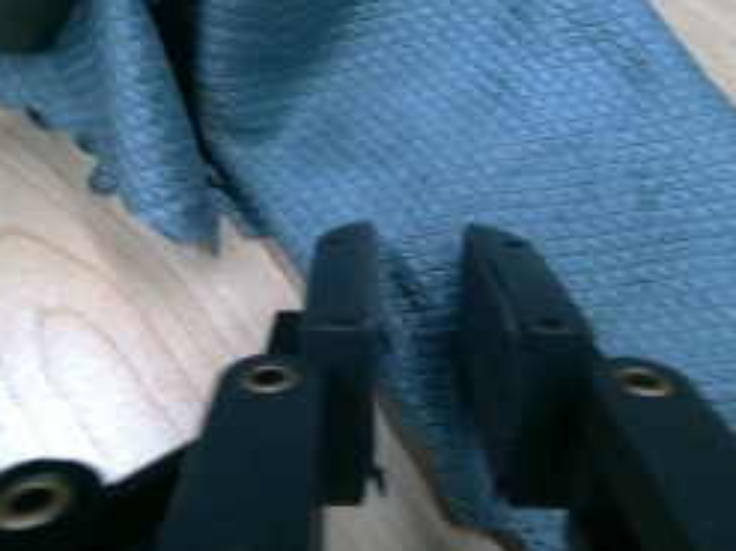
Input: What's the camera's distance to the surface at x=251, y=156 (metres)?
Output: It's 0.114 metres away.
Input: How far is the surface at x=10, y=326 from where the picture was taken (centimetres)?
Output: 11.7 centimetres, roughly.
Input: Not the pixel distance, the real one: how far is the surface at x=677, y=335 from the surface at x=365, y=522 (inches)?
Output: 2.2 inches or so.
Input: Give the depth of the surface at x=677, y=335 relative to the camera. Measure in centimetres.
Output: Maybe 9.6 centimetres.
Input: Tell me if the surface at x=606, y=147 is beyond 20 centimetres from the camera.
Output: no
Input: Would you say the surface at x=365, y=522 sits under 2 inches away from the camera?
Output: no
